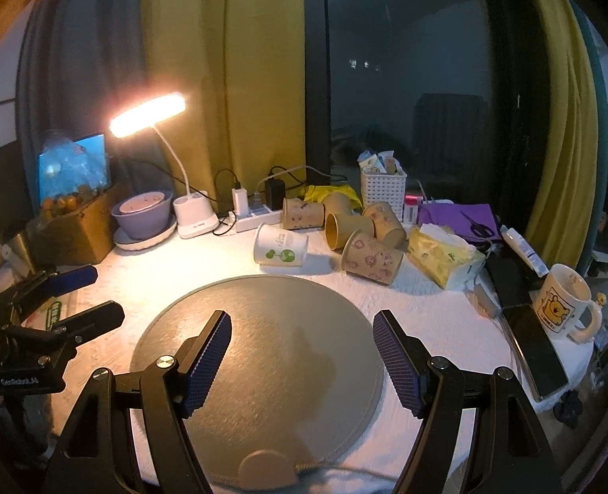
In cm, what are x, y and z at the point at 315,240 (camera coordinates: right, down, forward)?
(2.3, -1.3, 49.6)

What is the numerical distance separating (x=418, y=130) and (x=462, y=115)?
0.23 meters

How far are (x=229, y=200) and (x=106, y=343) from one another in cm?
43.8

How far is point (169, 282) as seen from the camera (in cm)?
37.9

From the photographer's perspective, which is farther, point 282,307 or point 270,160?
point 270,160

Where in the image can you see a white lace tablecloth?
[424,306]

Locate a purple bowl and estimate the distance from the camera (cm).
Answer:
[143,215], 44.1 cm

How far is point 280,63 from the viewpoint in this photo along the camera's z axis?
1.397ft

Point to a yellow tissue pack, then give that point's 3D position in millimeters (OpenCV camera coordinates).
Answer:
(444, 258), at (217, 18, 333)

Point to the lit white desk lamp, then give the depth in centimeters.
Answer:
(147, 114), 31.5 centimeters

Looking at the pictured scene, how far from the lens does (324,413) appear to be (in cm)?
19.8

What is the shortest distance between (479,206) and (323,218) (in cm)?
40.0

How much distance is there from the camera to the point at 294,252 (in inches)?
15.44

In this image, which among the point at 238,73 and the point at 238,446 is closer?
the point at 238,446

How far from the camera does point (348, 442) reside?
0.17 meters

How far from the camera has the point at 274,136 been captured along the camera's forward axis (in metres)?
0.53

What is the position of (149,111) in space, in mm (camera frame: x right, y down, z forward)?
(-267, -237, 312)

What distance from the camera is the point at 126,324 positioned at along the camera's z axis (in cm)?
28.7

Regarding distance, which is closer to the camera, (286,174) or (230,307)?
(230,307)

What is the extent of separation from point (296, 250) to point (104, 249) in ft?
1.51

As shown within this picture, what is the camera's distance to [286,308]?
330mm
